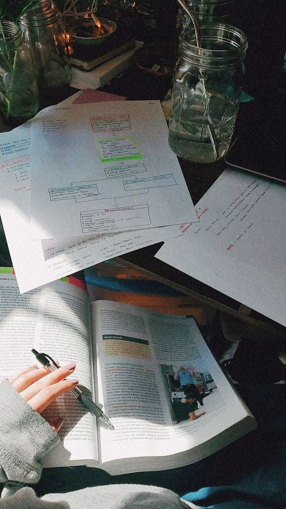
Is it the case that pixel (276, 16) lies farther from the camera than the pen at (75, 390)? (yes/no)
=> yes
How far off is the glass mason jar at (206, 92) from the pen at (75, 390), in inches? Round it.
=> 16 inches
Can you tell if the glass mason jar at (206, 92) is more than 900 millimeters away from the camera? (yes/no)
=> no
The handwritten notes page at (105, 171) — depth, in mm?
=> 685 millimeters
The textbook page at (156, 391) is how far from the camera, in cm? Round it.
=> 69 centimeters
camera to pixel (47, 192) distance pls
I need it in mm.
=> 655 millimeters
